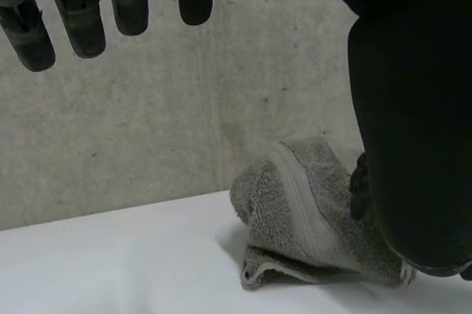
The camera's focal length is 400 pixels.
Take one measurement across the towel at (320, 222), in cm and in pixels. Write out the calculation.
Real size: about 15.4 cm
Edges: (311, 139), (328, 282)
Size in pixels = sqrt((328 - 311)^2 + (282 - 139)^2) = 144 px
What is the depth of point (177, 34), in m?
0.649
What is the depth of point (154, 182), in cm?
69.3
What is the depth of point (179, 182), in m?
0.704
